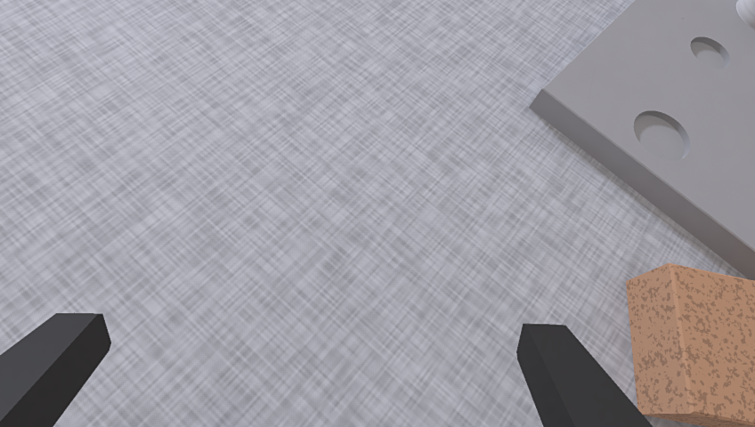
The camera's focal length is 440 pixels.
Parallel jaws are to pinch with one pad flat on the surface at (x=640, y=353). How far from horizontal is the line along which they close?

~0°

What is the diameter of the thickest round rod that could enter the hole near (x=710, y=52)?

~2.2 cm

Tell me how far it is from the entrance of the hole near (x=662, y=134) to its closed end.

~0.3 cm

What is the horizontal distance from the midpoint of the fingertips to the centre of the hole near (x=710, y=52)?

~24.6 cm

